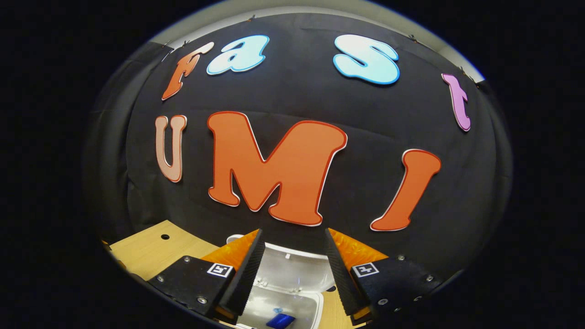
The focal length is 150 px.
Input: What's the as-the-crow-flies distance from the point at (x=419, y=153) to the point at (x=348, y=79), in cm? Answer in JSON.
Output: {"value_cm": 27.2}
Input: The point at (x=268, y=118) is less than 70 centimeters from camera, true? Answer in JSON.
Output: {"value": true}
Input: Tell me the distance from the camera to the point at (x=348, y=79). Give it in cm. Answer in JSON.
Output: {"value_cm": 26.4}
Input: Which is the far one, the point at (x=204, y=263) or the point at (x=345, y=102)? Answer in JSON.
Output: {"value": "point at (x=345, y=102)"}
